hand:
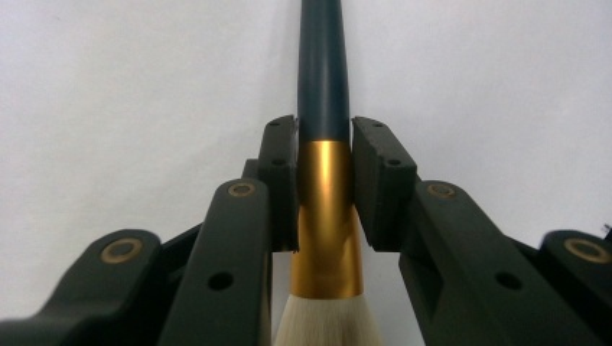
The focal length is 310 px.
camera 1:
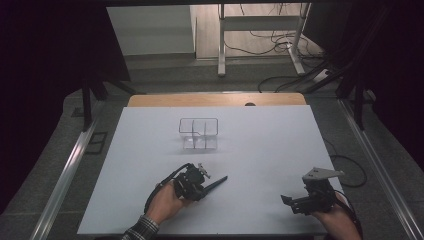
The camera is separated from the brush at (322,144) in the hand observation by 9 centimetres.
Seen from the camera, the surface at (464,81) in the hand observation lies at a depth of 12 centimetres.
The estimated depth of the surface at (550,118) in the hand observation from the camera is 13 centimetres.
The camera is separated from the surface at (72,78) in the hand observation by 11 centimetres.
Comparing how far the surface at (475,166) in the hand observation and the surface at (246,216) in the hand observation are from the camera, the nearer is the surface at (246,216) in the hand observation.
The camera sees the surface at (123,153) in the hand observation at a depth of 12 centimetres.
